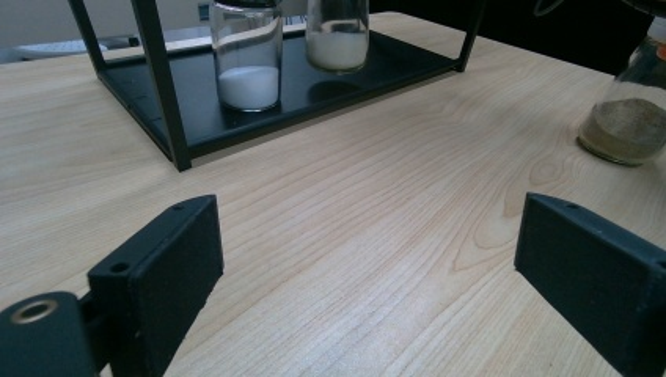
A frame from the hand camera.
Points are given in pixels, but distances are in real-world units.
The direct distance between pixel 164,104 and pixel 79,87 works out to twenty centimetres.
Measured in 3D, the distance from pixel 417,126 to pixel 528,239 is twenty-seven centimetres.
Looking through the camera, pixel 277,47 is about thirty-one centimetres away.
The z-distance from the camera to pixel 613,142 is thirty-one centimetres.
Between pixel 613,142 and pixel 277,47, the distance is thirty-two centimetres.
The photo places pixel 417,126 at a depth of thirty-five centimetres.
